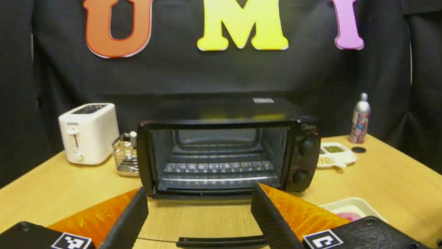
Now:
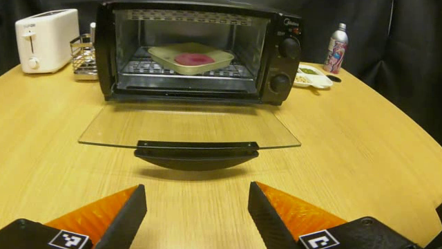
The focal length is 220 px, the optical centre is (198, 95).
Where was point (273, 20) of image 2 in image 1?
[292, 127]
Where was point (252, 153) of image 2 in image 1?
hidden
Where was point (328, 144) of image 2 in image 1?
hidden
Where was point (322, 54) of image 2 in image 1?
[348, 126]
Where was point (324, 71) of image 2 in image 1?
[349, 144]
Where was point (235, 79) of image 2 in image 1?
[262, 175]
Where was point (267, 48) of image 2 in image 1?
[288, 151]
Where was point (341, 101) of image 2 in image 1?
[364, 173]
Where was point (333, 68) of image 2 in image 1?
[359, 139]
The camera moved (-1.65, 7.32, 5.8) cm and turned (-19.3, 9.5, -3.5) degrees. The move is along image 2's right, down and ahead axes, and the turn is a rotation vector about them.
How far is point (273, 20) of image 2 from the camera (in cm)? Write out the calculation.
Same point in image 1: (292, 127)
Lens distortion: too large to triangulate
Depth ≈ 29.9 cm
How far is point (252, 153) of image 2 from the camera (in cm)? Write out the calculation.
Same point in image 1: hidden, so can't triangulate
Depth ≈ 22.7 cm
